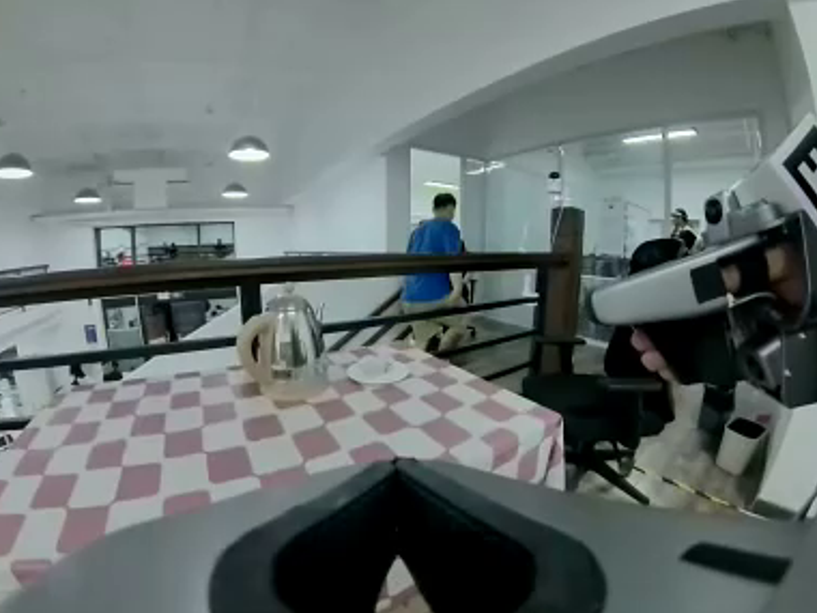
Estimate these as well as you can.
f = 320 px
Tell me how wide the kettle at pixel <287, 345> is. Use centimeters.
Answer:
18.7 cm.
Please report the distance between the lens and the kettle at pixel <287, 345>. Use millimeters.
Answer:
659 mm.
